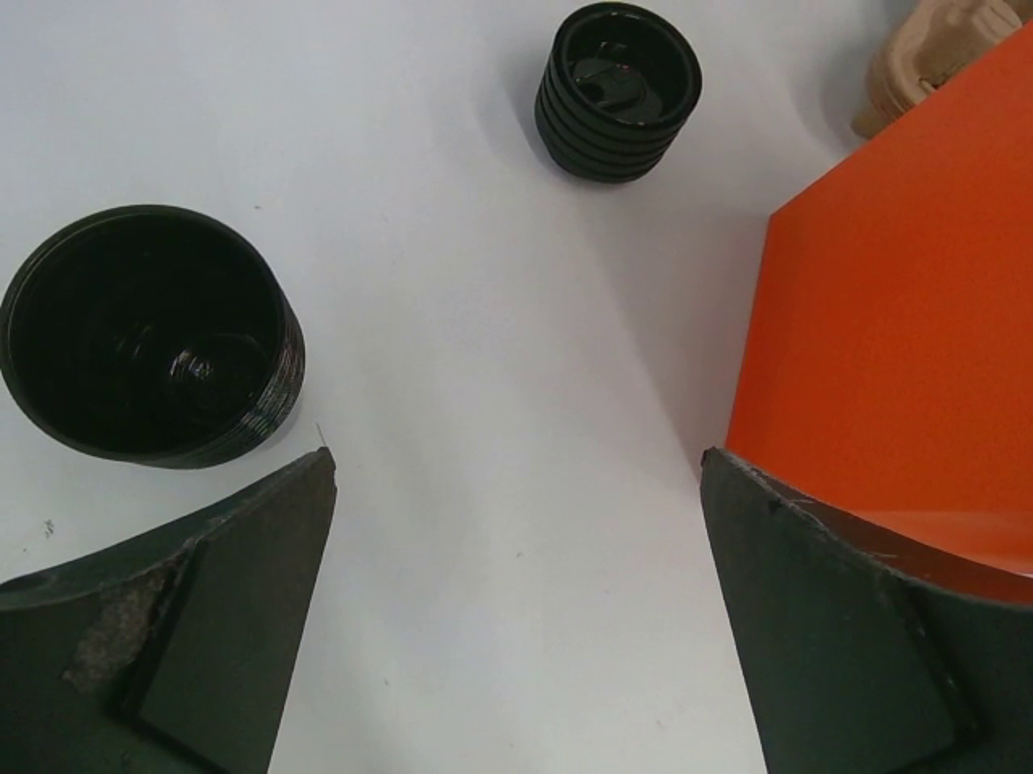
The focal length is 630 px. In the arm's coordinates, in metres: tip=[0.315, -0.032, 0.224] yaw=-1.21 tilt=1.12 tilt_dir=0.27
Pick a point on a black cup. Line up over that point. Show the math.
Black cup: at (622, 81)
Where the gripper would land: (452, 508)
Error right in the image ≈ 0.095 m
Error up in the image ≈ 0.251 m
Image right, in the arm's axes = (cos(yaw), sin(yaw)) = (cos(-1.21), sin(-1.21)) = (0.353, -0.936)
Image up, in the arm's axes = (-sin(yaw), cos(yaw)) = (0.936, 0.353)
Move = error right * image right + error up * image up = 0.095 * (0.353, -0.936) + 0.251 * (0.936, 0.353) = (0.268, 0.000) m
New position = tip + move = (0.315, -0.032) + (0.268, 0.000) = (0.583, -0.032) m
Length of the move = sqrt(0.268^2 + 0.000^2) = 0.268 m
Already lined up (within 0.02 m)? 0.268 >= 0.02, so no
